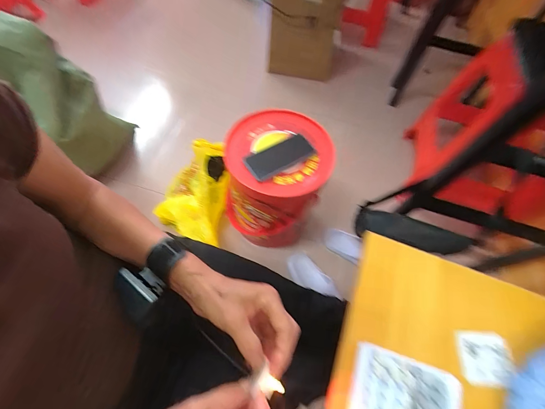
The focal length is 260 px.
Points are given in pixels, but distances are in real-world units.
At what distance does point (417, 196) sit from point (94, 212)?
2.094 feet

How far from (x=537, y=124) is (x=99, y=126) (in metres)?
1.054

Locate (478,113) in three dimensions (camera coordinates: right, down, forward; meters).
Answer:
(0.855, -0.376, 1.083)

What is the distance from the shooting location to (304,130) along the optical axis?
0.642 meters

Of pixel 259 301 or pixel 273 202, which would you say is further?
pixel 273 202

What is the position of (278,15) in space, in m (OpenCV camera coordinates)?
(0.024, -0.723, 1.001)

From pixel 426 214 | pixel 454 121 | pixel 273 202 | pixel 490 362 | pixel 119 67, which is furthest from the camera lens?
pixel 119 67

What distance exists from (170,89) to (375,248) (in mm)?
1639

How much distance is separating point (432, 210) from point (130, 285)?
64.6 centimetres

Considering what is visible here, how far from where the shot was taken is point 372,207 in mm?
731

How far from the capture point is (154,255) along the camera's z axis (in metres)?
0.292

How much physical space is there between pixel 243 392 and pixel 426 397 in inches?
6.91

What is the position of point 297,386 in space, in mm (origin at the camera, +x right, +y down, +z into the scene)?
(38, 281, 404)

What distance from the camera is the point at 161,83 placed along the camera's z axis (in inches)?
62.52

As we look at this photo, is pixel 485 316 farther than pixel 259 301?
Yes

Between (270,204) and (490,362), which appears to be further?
(270,204)

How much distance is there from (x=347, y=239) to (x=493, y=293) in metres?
0.509

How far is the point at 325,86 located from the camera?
1.234 meters

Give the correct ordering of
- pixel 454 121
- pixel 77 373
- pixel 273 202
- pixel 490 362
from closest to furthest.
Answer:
pixel 77 373 < pixel 490 362 < pixel 273 202 < pixel 454 121

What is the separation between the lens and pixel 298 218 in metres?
0.690

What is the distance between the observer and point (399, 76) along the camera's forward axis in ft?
4.472

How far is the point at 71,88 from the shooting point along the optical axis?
709 mm

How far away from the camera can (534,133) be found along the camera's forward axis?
15.98 inches
